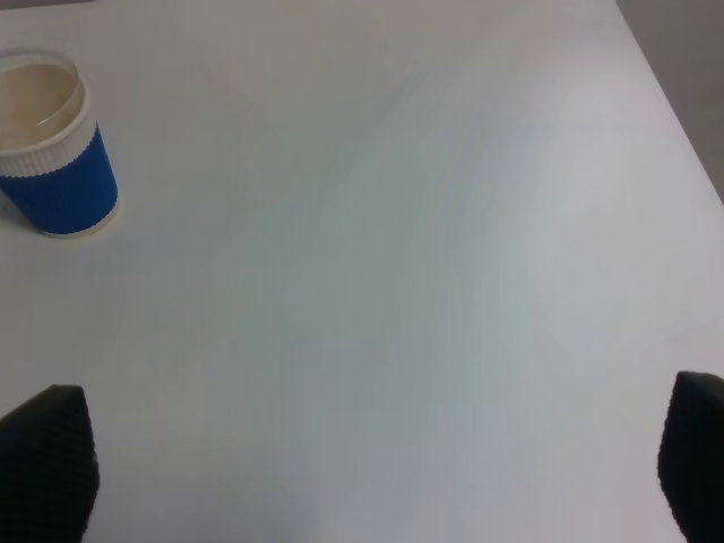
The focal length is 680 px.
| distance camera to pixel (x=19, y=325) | 403 millimetres |
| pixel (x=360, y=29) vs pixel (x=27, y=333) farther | pixel (x=360, y=29) |
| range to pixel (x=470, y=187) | 463 millimetres |
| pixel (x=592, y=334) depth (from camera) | 394 millimetres |
